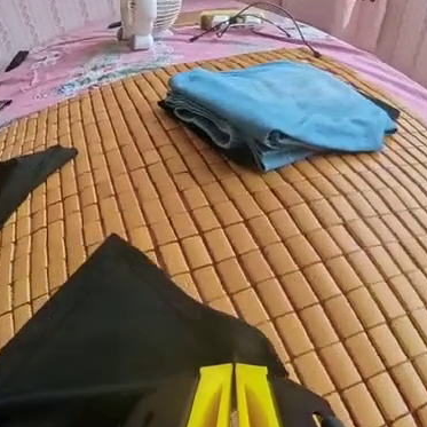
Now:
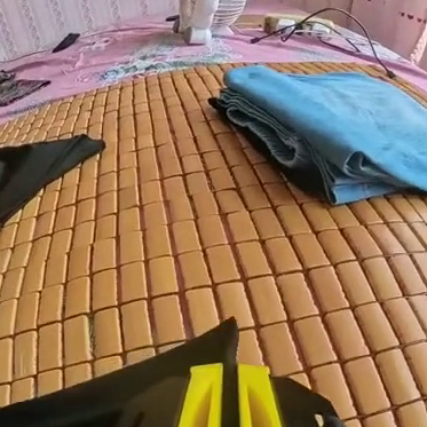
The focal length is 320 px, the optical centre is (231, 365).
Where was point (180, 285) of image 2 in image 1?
[154, 244]
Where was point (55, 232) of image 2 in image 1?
[49, 224]
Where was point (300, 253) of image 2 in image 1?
[241, 209]
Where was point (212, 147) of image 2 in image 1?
[165, 141]
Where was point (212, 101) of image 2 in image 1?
[161, 103]
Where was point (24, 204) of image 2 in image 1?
[17, 207]
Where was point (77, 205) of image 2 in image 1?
[63, 201]
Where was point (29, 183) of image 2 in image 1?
[18, 190]
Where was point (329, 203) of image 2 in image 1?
[260, 171]
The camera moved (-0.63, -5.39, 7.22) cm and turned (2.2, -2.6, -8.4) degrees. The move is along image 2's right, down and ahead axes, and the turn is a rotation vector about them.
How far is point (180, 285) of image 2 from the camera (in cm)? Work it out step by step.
Match in image 1: (154, 244)
Lens distortion: too large to triangulate
Estimated depth ≈ 21.5 cm
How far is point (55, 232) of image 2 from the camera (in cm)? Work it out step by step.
Match in image 1: (49, 224)
Lens distortion: too large to triangulate
Estimated depth ≈ 25.2 cm
